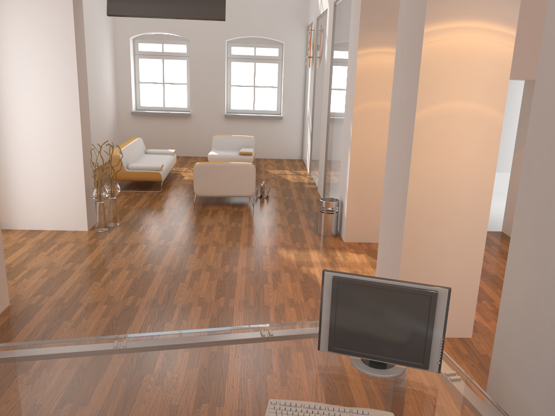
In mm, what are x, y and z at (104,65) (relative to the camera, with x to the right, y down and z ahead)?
(-3593, -2961, 10831)

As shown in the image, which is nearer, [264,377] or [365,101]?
[264,377]

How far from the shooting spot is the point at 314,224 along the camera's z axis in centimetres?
702

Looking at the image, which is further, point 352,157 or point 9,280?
point 352,157

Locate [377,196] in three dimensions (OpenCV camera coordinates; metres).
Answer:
(1.19, -0.13, 6.18)

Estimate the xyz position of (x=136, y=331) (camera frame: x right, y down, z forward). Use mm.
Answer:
(-1090, 955, 3991)

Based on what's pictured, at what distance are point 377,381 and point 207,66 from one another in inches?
414

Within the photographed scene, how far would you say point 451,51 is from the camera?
3506 millimetres

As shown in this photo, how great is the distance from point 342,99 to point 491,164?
336 centimetres

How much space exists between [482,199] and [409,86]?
98cm

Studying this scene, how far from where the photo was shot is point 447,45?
11.5ft

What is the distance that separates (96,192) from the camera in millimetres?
6240

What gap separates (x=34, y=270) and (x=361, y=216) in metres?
3.62

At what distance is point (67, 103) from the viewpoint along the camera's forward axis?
6014 millimetres

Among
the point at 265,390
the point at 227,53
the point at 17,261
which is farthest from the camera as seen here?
the point at 227,53

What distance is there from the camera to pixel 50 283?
4.82 metres

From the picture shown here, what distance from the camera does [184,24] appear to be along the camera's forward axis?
1144cm

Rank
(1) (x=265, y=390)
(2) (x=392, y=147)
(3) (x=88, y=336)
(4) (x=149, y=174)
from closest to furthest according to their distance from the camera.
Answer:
(1) (x=265, y=390) → (3) (x=88, y=336) → (2) (x=392, y=147) → (4) (x=149, y=174)

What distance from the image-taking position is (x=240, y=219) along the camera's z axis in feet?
23.5

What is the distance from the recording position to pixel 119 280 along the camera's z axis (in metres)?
4.94

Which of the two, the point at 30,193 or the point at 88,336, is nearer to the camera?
the point at 88,336

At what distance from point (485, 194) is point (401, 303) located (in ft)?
6.63

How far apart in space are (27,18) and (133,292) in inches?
133
